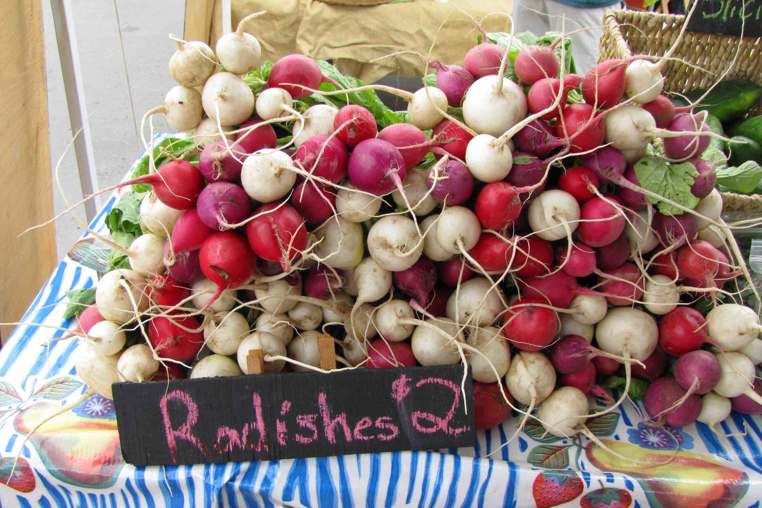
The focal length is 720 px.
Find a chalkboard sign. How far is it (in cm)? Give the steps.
Position in the image: (293, 414)
Opposite edges: (119, 423), (472, 405)
Size in pixels = √((472 - 119)² + (423 - 405)²) = 353 px
Real size ≈ 26.4 cm
Depth = focal length × real size / size in pixels = 720 × 26.4 / 353 = 53.8 cm
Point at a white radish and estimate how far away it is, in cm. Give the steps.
Position in the image: (395, 243)
Opposite edges: (380, 218), (409, 267)
Size in pixels = √((409 - 380)² + (267 - 218)²) = 57 px
Real size ≈ 4.3 cm
Depth = focal length × real size / size in pixels = 720 × 4.3 / 57 = 54.3 cm
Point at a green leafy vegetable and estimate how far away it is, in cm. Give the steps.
Position in the image: (667, 183)
Opposite edges: (639, 160), (696, 204)
Size in pixels = √((696 - 639)² + (204 - 160)²) = 72 px
Real size ≈ 5.7 cm
Depth = focal length × real size / size in pixels = 720 × 5.7 / 72 = 57.0 cm
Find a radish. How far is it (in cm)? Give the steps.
Position in the image: (226, 262)
Opposite edges: (206, 309), (232, 233)
Size in pixels = √((232 - 206)² + (309 - 233)²) = 80 px
Real size ≈ 5.9 cm
Depth = focal length × real size / size in pixels = 720 × 5.9 / 80 = 53.1 cm
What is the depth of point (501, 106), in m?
0.560
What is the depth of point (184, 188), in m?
0.540
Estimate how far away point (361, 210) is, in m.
0.543
